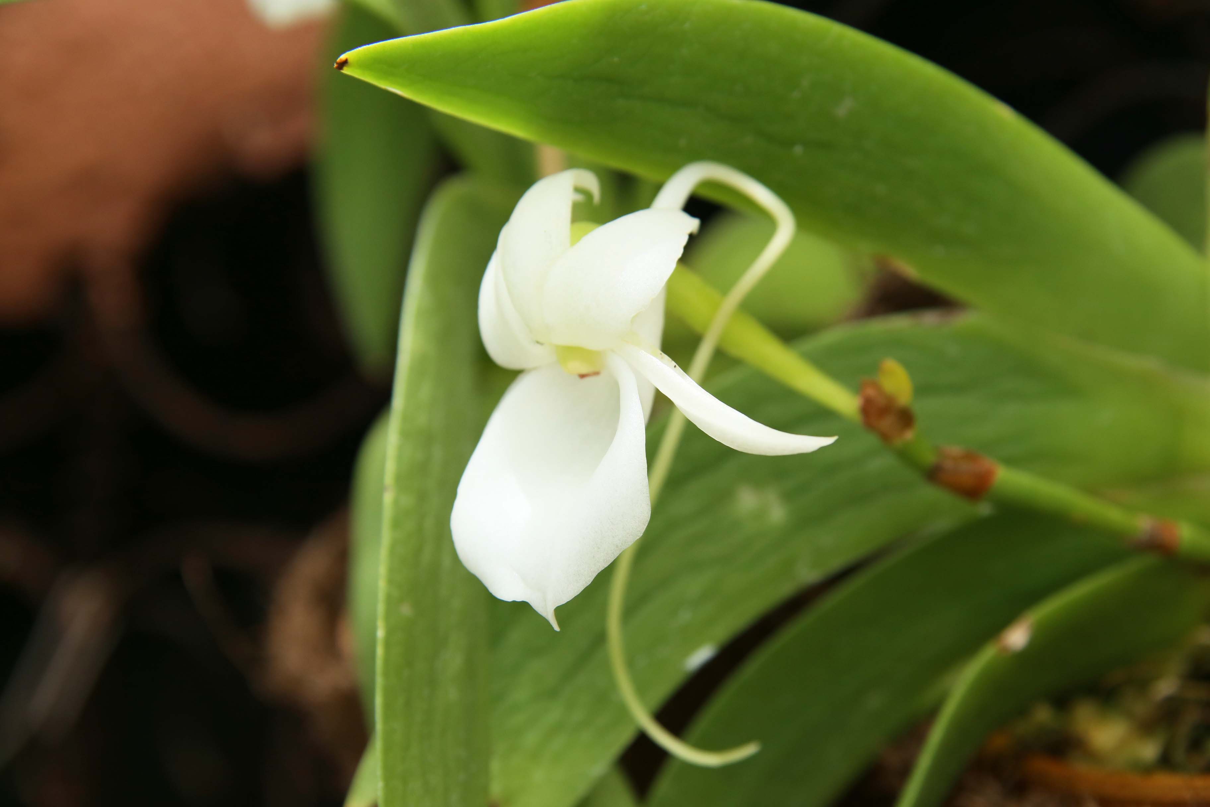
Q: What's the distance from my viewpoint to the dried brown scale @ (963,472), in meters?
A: 0.136 meters, roughly.
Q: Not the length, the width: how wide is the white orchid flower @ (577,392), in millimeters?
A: Probably around 39 millimeters.
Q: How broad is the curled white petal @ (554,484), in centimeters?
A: Something like 1.6 centimeters.
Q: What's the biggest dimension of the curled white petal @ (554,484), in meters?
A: About 0.023 meters, I think.
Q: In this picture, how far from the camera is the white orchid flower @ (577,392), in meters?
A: I'd say 0.114 meters.
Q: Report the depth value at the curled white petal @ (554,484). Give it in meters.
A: Estimated at 0.108 meters.
